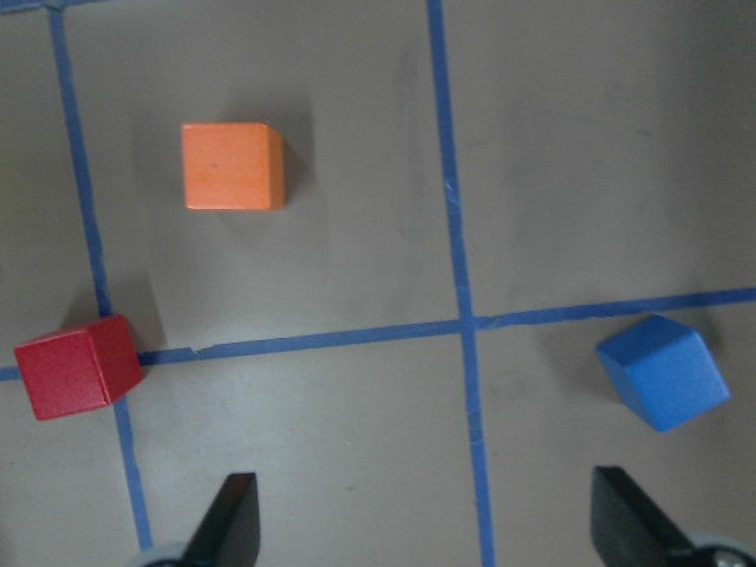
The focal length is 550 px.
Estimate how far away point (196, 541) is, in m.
0.11
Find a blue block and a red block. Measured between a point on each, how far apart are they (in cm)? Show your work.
Blue block: pixel (659, 366), depth: about 32.8 cm
Red block: pixel (77, 369), depth: about 33.1 cm
Gap in the image plane: about 35.0 cm
Depth gap = 33.1 - 32.8 = 0.3 cm
Straight-line distance = sqrt(gap in the image plane^2 + depth gap^2) = sqrt(35.0^2 + 0.3^2) = 35.0 cm
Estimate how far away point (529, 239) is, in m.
0.37
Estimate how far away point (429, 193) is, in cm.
36.5
